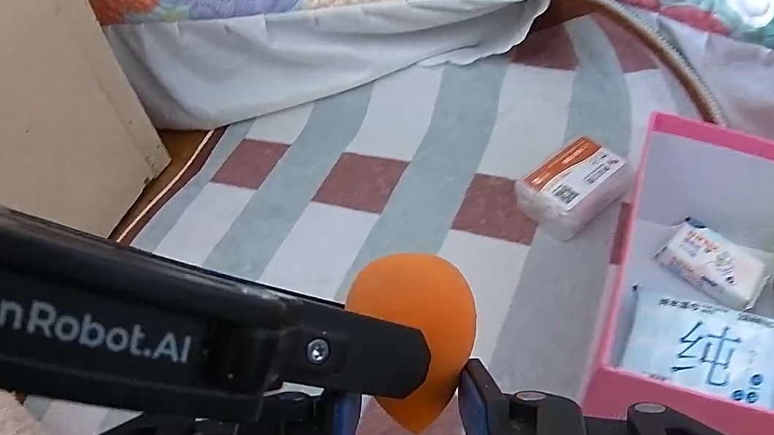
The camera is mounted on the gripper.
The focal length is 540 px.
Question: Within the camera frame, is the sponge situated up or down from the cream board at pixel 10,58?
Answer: down

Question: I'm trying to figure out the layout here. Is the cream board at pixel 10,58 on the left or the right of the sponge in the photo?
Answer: left

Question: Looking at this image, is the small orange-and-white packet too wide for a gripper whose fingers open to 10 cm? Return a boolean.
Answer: False

